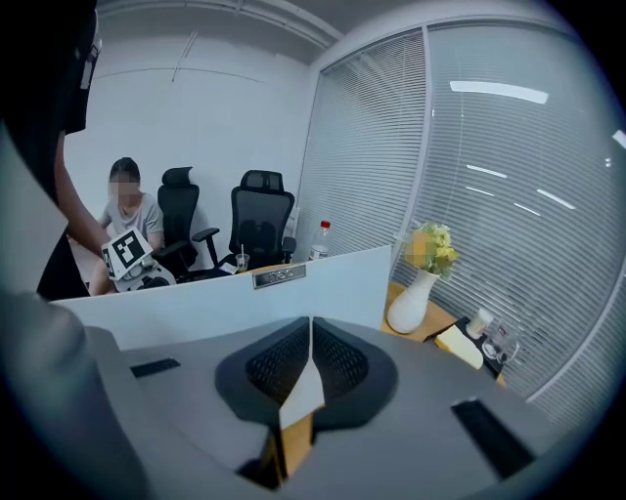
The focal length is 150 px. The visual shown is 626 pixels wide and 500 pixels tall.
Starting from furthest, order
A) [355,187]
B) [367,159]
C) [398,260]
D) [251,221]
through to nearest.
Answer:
[251,221] > [355,187] > [367,159] > [398,260]

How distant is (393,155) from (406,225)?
1.297 feet

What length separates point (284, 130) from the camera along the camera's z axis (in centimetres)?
121.6

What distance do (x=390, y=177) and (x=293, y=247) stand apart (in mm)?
688

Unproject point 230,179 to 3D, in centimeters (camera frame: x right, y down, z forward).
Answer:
(-79.6, -63.2, 123.0)

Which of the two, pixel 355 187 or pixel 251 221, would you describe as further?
pixel 251 221

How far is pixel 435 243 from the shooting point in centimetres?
28.7

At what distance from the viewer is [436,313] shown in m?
0.456

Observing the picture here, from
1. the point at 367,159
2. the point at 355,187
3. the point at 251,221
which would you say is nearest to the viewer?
the point at 367,159

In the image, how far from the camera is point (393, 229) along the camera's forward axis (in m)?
0.742

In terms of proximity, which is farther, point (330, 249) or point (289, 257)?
point (330, 249)

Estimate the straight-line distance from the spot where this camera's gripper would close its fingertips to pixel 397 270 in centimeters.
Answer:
78.5

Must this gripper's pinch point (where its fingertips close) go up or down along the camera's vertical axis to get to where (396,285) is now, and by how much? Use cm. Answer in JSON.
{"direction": "down", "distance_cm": 14.1}

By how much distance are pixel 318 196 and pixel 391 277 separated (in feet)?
2.864

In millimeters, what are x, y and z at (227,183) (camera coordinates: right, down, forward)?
(-826, -595, 1232)

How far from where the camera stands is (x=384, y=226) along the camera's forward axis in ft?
2.572

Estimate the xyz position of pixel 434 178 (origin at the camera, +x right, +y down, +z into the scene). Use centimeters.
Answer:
(56.0, -31.1, 53.4)

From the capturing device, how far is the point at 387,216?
762mm

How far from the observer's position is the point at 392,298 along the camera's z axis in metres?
0.537

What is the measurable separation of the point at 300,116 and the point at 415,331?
6.015ft

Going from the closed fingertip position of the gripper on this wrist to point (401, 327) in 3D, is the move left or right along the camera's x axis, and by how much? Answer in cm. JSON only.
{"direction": "right", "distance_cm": 25.6}

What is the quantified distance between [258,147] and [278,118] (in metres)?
0.359

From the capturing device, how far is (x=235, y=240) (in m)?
1.168

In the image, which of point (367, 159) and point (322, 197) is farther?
point (322, 197)

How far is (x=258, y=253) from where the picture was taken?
121.3cm

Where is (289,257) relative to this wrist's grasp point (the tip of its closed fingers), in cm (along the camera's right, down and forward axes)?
(-16.3, 3.1, 89.6)

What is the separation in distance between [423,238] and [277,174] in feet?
3.633
